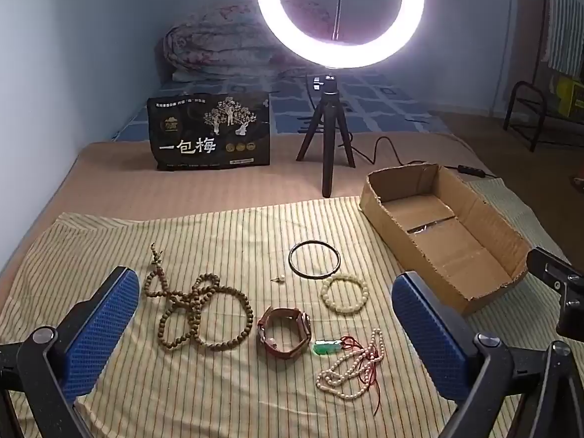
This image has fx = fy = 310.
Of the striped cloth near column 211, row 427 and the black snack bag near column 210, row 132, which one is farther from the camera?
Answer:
The black snack bag.
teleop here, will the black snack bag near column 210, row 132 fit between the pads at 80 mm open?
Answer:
No.
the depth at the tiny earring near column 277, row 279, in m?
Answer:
0.370 m.
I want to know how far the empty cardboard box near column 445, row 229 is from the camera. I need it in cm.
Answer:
42.1 cm.
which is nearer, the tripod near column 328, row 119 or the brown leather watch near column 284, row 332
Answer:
The brown leather watch.
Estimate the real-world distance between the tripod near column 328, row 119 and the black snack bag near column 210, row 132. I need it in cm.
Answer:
22.0 cm.
